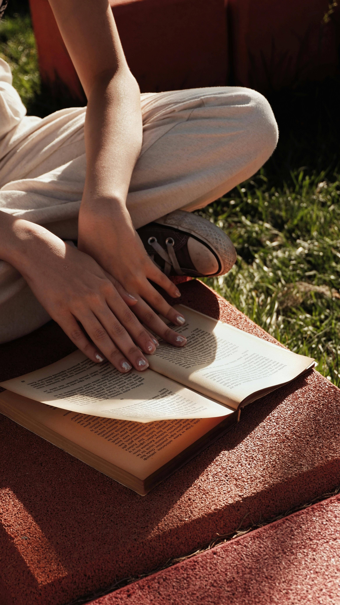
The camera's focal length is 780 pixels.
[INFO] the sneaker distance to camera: 87 cm
